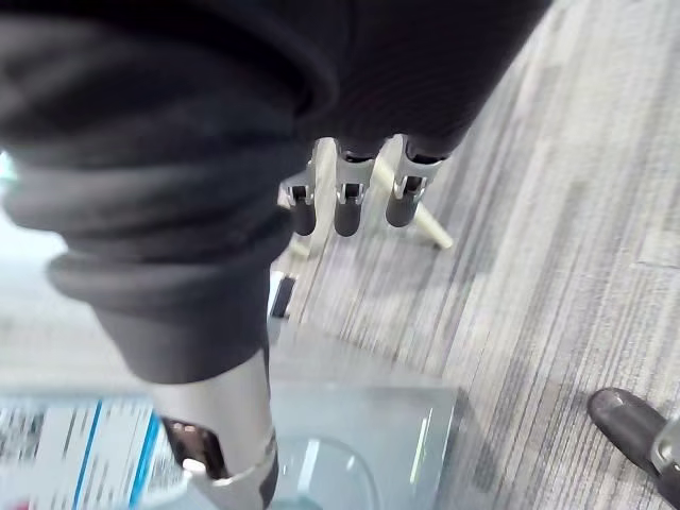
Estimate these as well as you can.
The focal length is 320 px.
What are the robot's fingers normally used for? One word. Gripping
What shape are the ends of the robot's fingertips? rounded
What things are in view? robot hand, clear plastic container, printed label, striped carpet
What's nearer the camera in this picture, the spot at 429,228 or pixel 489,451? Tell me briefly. Pixel 489,451 sits closer.
